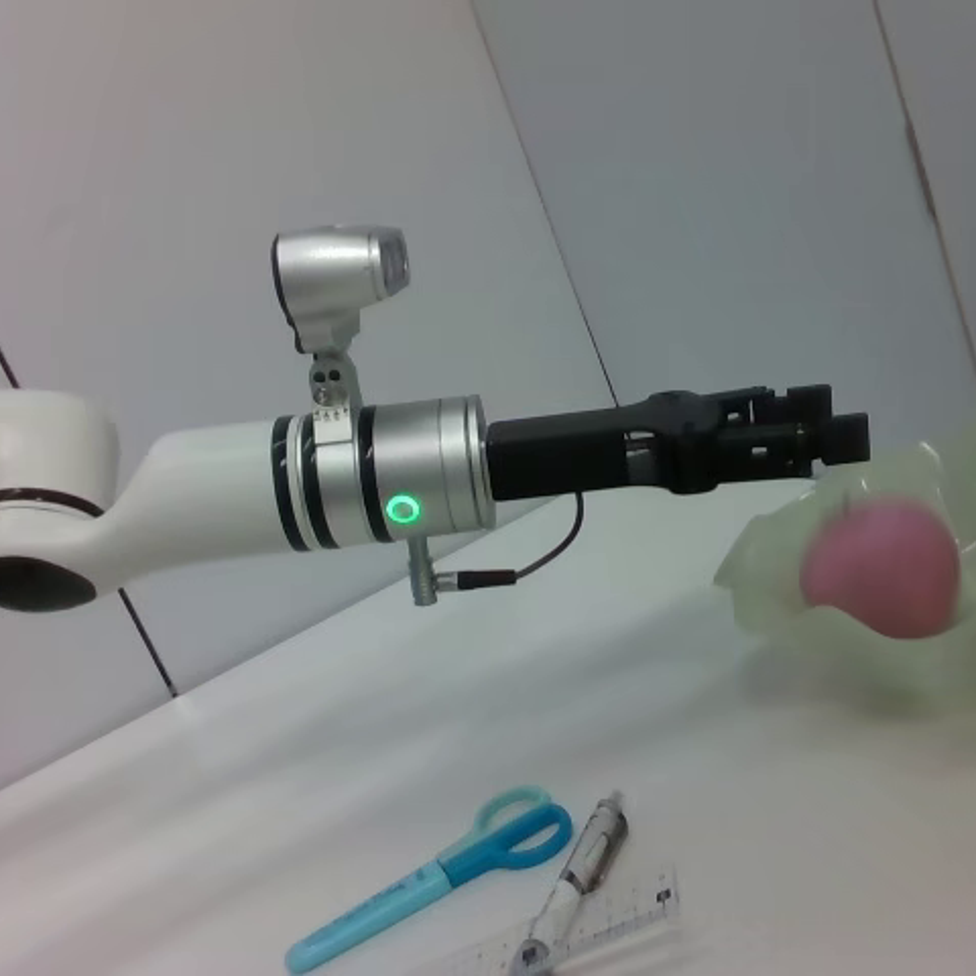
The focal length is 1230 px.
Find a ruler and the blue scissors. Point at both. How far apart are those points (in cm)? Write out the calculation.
Ruler: at (613, 913), depth ≈ 41.5 cm
Blue scissors: at (491, 844), depth ≈ 50.6 cm
Gap in the image plane ≈ 4.6 cm
Depth gap = 50.6 − 41.5 = 9.1 cm
Straight-line distance = √(gap in the image plane² + depth gap²) = √(4.6² + 9.1²) = 10.2 cm
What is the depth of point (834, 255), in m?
0.697
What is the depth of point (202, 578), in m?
0.878
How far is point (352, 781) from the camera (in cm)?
62.9
